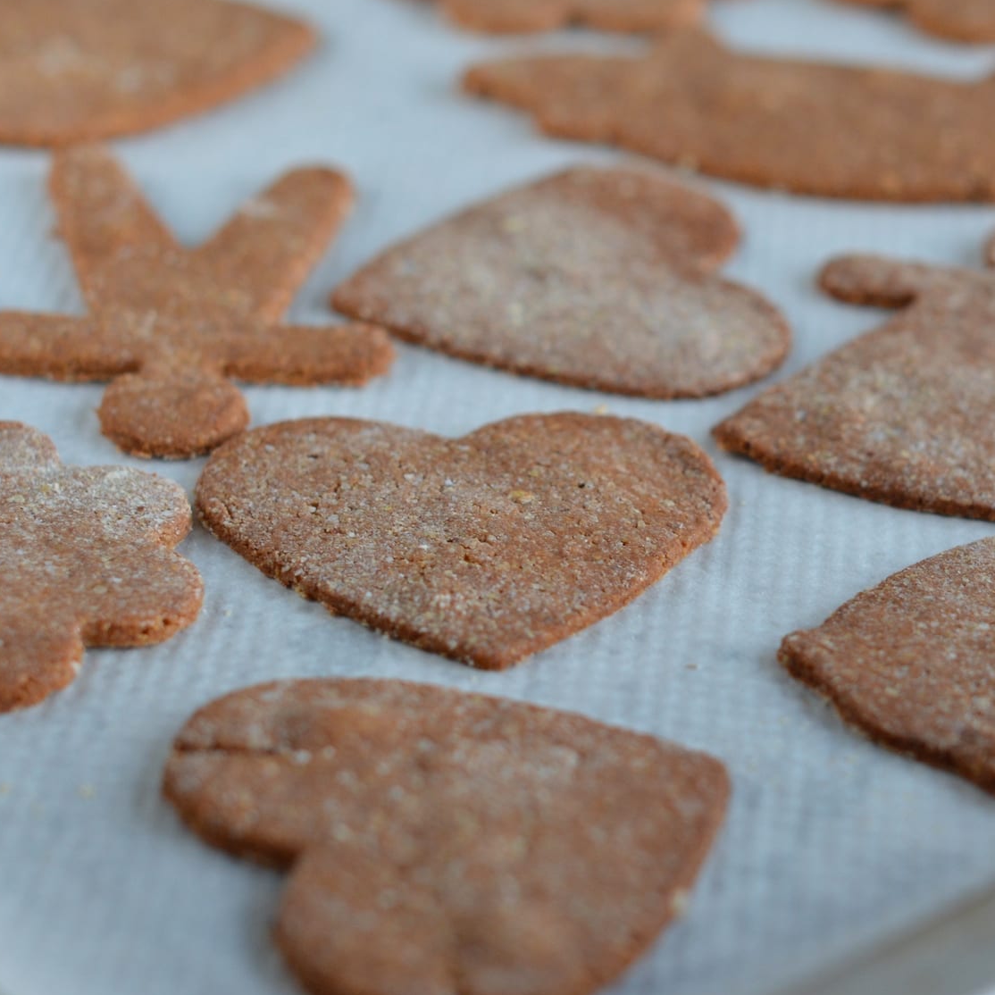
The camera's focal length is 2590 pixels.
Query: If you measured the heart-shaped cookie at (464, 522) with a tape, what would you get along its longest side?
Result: 2.3 in
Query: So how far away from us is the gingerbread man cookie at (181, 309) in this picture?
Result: 12.9 in
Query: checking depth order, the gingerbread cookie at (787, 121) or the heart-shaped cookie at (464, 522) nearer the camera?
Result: The heart-shaped cookie
